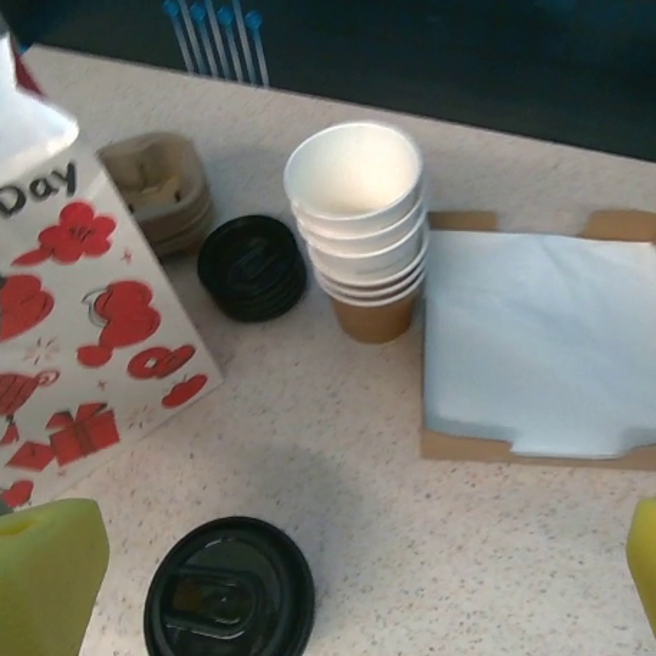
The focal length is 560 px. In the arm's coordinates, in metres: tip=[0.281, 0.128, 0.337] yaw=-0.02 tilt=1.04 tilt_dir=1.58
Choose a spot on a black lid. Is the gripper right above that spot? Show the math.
Black lid: pixel (231, 592)
Spot straight below the gripper: (389, 646)
Error right in the image ≈ -0.078 m
Error up in the image ≈ 0.018 m
Image right, in the arm's axes = (cos(yaw), sin(yaw)) = (cos(-0.02), sin(-0.02)) = (1.000, -0.020)
Image up, in the arm's axes = (-sin(yaw), cos(yaw)) = (0.020, 1.000)
Move = error right × image right + error up × image up = -0.078 × (1.000, -0.020) + 0.018 × (0.020, 1.000) = (-0.078, 0.020) m
Goal = tip + move = (0.281, 0.128) + (-0.078, 0.020) = (0.203, 0.148) m
Distance to move = √((-0.078)² + 0.020²) = 0.081 m
Lined up (within 0.02 m)? 0.081 ≥ 0.02, so no
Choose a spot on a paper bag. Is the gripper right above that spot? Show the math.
Paper bag: pixel (101, 355)
Spot straight below the gripper: (389, 646)
Error right in the image ≈ -0.186 m
Error up in the image ≈ 0.163 m
Image right, in the arm's axes = (cos(yaw), sin(yaw)) = (cos(-0.02), sin(-0.02)) = (1.000, -0.020)
Image up, in the arm's axes = (-sin(yaw), cos(yaw)) = (0.020, 1.000)
Move = error right × image right + error up × image up = -0.186 × (1.000, -0.020) + 0.163 × (0.020, 1.000) = (-0.183, 0.167) m
Goal = tip + move = (0.281, 0.128) + (-0.183, 0.167) = (0.098, 0.295) m
Distance to move = √((-0.183)² + 0.167²) = 0.248 m
Lined up (within 0.02 m)? 0.248 ≥ 0.02, so no
